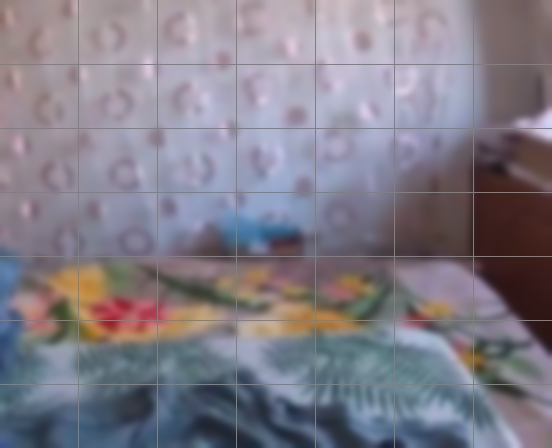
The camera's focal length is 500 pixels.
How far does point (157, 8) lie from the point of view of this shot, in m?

2.06

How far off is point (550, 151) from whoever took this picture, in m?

1.66

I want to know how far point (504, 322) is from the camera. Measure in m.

1.14

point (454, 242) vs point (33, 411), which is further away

point (454, 242)

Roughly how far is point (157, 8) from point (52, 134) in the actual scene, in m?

0.75

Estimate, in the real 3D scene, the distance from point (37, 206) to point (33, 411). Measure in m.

2.02

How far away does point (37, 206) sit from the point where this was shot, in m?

2.19

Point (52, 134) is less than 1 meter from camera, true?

No.

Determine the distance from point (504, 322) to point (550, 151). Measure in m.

0.86

